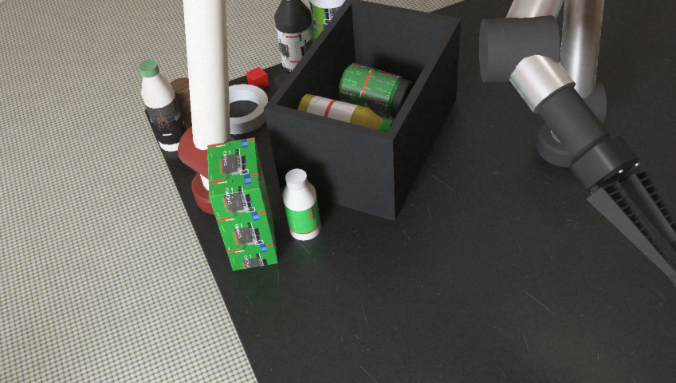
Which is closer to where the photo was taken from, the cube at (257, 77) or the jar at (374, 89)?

jar

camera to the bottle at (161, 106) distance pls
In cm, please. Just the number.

113.0

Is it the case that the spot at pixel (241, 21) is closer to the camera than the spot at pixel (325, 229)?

no

